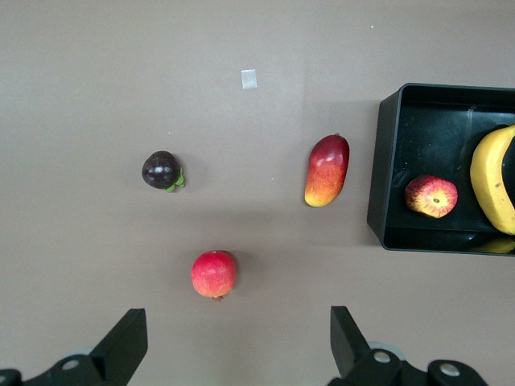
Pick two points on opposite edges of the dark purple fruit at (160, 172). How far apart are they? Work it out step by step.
Physical span ~ 6.1 cm
Opposite edges: (144, 181), (178, 164)
Span in the image = sqrt((178 - 144)**2 + (181 - 164)**2) = 38 px
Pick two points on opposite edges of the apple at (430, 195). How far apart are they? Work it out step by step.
Physical span ~ 6.2 cm
Opposite edges: (424, 213), (438, 177)
Span in the image = sqrt((438 - 424)**2 + (213 - 177)**2) = 39 px
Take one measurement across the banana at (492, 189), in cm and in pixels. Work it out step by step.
Physical span ~ 16.3 cm
Opposite edges: (492, 131), (492, 225)
Span in the image = 225 - 131 = 94 px
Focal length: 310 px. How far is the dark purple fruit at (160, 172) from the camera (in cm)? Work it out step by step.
Depth = focal length * physical span / span in the image = 310 * 6.1 / 38 = 49.8 cm
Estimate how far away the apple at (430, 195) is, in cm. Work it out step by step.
Depth = focal length * physical span / span in the image = 310 * 6.2 / 39 = 49.3 cm
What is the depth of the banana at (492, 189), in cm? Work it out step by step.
Depth = focal length * physical span / span in the image = 310 * 16.3 / 94 = 53.8 cm
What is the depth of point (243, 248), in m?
0.57
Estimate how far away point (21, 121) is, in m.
0.54
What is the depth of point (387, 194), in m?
0.46
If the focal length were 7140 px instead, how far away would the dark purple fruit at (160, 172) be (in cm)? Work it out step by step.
Depth = focal length * physical span / span in the image = 7140 * 6.1 / 38 = 1146.2 cm
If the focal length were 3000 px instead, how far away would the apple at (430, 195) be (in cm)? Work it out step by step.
Depth = focal length * physical span / span in the image = 3000 * 6.2 / 39 = 476.9 cm
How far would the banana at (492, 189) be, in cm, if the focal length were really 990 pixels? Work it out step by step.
Depth = focal length * physical span / span in the image = 990 * 16.3 / 94 = 171.7 cm
